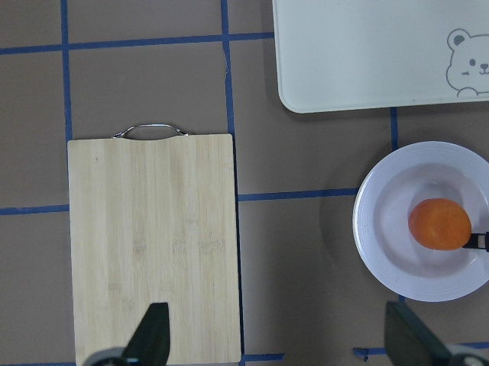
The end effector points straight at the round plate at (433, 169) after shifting 250 mm right and 39 mm up.
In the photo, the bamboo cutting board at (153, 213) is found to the left of the gripper.
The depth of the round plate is 503 mm.
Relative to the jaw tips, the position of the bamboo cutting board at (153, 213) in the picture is higher.
